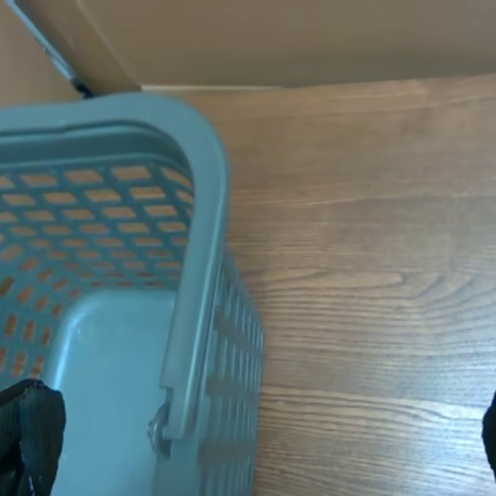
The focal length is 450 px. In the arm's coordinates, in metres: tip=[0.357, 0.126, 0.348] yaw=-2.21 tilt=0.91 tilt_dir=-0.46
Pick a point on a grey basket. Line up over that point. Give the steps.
Grey basket: at (17, 226)
Where the gripper would land: (350, 444)
Offset right in the picture ~ -0.254 m
Offset up in the picture ~ 0.160 m
Picture right, in the arm's axes = (cos(yaw), sin(yaw)) = (cos(-2.21), sin(-2.21)) = (-0.597, -0.803)
Picture up, in the arm's axes = (-sin(yaw), cos(yaw)) = (0.803, -0.597)
Move = offset right * picture right + offset up * picture up = -0.254 * (-0.597, -0.803) + 0.160 * (0.803, -0.597) = (0.280, 0.108) m
Target = tip + move = (0.357, 0.126) + (0.280, 0.108) = (0.637, 0.234) m
Length of the move = sqrt(0.280**2 + 0.108**2) = 0.300 m
Already lined up (within 0.02 m)? 0.300 >= 0.02, so no
